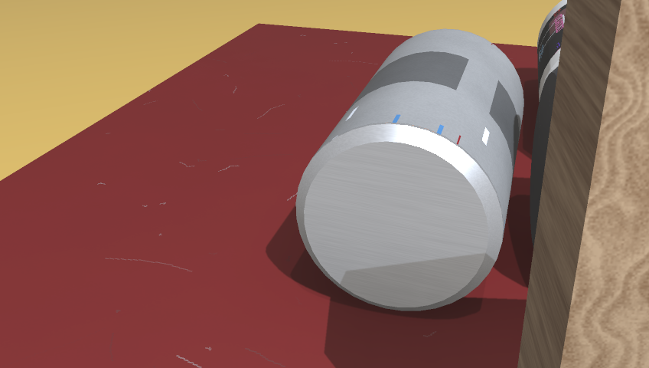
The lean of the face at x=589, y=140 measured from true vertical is 0 deg.
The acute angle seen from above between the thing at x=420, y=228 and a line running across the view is 74 deg.
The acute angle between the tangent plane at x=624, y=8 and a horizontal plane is 90 deg.
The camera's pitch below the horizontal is 26 deg.
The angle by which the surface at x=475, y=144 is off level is 39 deg.
